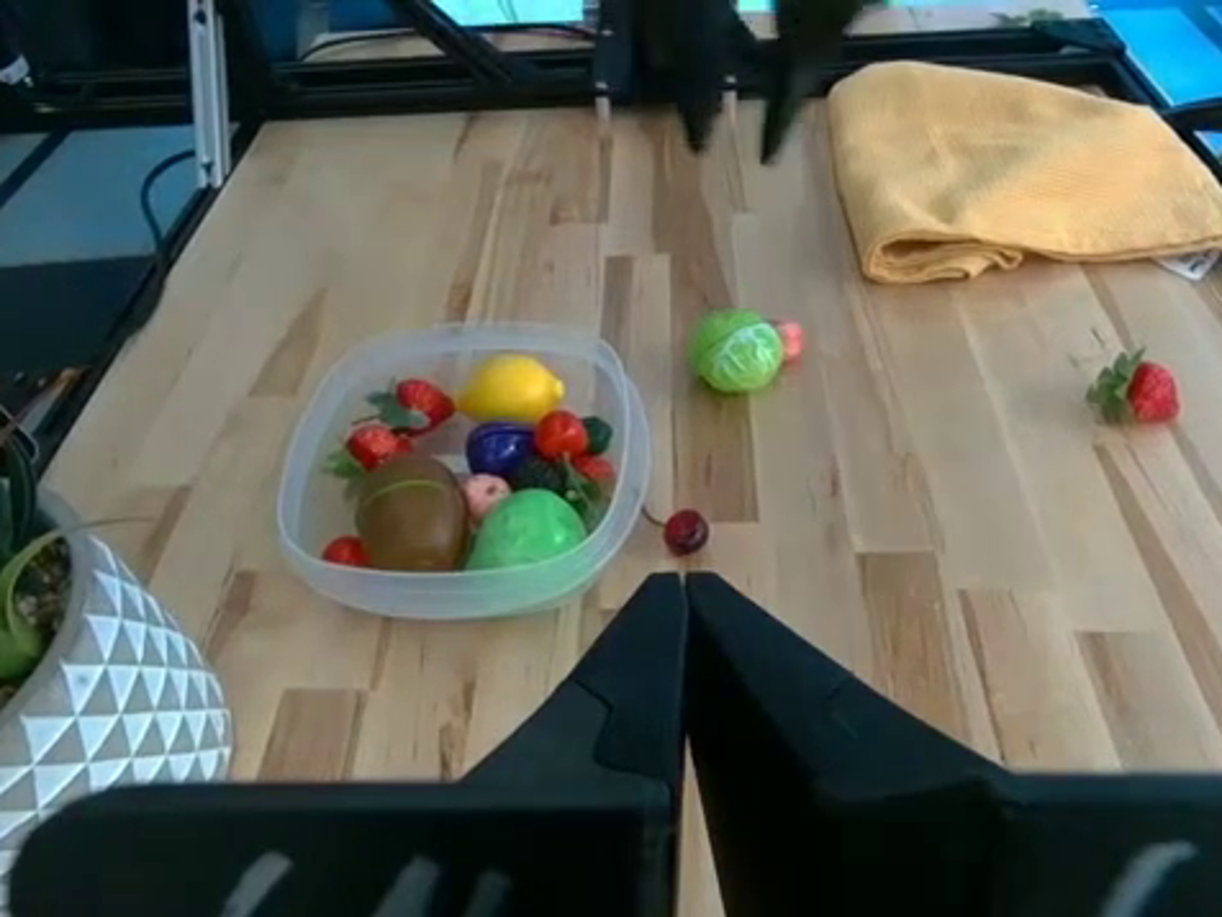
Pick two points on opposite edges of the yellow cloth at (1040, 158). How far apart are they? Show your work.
Real size ≈ 23.2 cm
Opposite edges: (836, 180), (1186, 143)
Size in pixels = √((1186 − 836)² + (180 − 143)²) = 352 px
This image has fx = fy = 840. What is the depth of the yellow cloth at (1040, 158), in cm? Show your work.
Distance = focal length × real size / size in pixels = 840 × 23.2 / 352 = 55.4 cm
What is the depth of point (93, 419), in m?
0.49
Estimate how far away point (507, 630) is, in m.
0.38
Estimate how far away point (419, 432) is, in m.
0.45
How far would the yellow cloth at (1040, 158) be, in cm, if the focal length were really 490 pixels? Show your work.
Distance = focal length × real size / size in pixels = 490 × 23.2 / 352 = 32.3 cm
